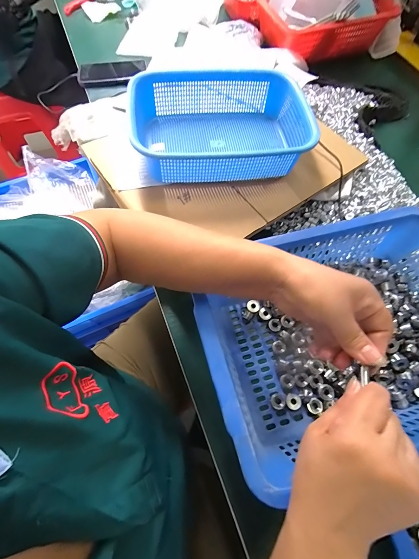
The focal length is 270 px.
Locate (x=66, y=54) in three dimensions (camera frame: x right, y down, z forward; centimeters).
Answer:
(-57.0, -89.6, 107.8)

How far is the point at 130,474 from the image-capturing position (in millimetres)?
211

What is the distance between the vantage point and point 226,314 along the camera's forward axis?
42.6 centimetres

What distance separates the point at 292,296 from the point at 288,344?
176 mm

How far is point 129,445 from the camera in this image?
0.725 feet

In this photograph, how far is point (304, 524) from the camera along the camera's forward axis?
0.197 metres

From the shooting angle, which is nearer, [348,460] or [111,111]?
[348,460]

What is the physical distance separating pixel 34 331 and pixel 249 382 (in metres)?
0.283

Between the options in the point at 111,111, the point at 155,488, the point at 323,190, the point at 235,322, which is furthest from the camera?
the point at 111,111

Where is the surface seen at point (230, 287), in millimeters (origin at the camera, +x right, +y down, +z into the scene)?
(23, 8, 293)

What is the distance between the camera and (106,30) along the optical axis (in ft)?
2.724

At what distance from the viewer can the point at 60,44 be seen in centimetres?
103.9

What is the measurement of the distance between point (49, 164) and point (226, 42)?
0.677m

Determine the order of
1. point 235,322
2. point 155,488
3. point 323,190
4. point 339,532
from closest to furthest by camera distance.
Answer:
point 339,532 < point 155,488 < point 235,322 < point 323,190

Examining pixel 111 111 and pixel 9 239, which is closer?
pixel 9 239

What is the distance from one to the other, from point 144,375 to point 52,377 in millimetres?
317

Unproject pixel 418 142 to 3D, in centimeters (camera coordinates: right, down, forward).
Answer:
(50.6, -33.1, 65.6)

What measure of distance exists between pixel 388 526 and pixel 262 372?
21.1cm

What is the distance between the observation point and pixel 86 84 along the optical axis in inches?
26.44

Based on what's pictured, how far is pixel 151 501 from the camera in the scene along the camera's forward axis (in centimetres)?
21.4

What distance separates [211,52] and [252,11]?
207 millimetres

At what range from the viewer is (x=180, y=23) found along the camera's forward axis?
0.826m

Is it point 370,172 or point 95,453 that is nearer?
point 95,453
